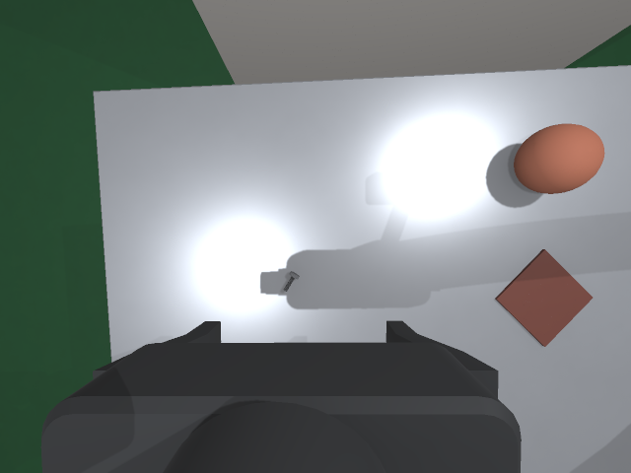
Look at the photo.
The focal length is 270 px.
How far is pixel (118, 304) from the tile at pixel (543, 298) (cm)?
Approximately 39.8 cm.
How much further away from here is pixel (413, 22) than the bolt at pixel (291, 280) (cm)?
Depth difference is 36.9 cm.
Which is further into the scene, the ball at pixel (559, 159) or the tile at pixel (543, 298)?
I'd go with the tile.
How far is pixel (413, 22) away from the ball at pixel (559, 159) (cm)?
~59.5 cm
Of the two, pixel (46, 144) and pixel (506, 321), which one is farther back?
Pixel (46, 144), I'd say.
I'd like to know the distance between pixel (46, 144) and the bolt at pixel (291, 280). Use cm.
Around 144.4 cm, point to point.
